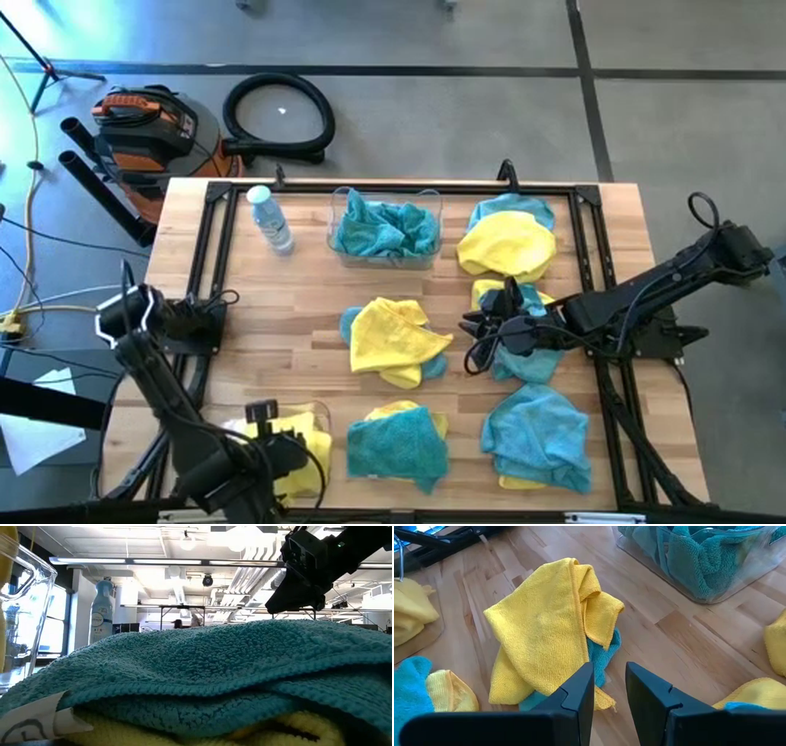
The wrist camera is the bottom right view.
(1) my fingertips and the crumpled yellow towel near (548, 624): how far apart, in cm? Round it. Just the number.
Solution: 15
